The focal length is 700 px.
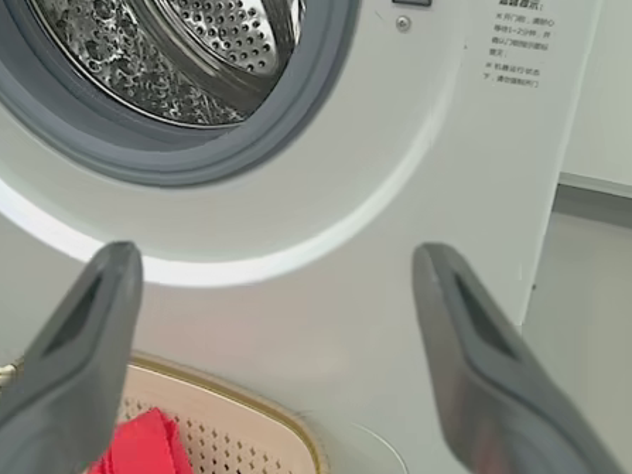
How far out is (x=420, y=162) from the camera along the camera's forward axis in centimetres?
39.1

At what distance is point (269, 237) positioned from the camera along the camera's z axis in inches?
18.66

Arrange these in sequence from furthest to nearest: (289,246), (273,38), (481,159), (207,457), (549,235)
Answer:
(549,235), (273,38), (207,457), (289,246), (481,159)

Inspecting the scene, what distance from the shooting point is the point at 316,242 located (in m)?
0.46

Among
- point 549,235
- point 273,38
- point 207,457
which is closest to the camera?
point 207,457

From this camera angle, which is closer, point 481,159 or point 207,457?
point 481,159

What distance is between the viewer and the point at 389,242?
42.5 cm

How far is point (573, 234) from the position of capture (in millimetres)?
1003

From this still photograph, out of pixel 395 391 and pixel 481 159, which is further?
pixel 395 391

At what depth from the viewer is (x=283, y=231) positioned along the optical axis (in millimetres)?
468

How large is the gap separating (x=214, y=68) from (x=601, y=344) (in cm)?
54.1

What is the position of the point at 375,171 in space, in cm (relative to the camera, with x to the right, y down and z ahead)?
(3.4, -3.9, 42.2)

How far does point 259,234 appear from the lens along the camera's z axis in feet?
1.56

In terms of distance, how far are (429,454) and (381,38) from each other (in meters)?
0.30

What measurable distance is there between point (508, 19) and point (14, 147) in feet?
1.21

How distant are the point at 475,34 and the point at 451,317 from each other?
285 mm

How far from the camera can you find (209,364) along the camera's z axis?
0.54 metres

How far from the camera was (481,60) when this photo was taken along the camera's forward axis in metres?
0.35

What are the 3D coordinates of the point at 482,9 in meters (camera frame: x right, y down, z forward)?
(0.079, -0.109, 0.339)

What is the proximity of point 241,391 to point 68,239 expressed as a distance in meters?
0.18

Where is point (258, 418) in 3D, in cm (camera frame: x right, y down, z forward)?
(-4.5, 13.4, 52.3)

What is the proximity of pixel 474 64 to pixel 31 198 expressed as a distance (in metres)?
0.36
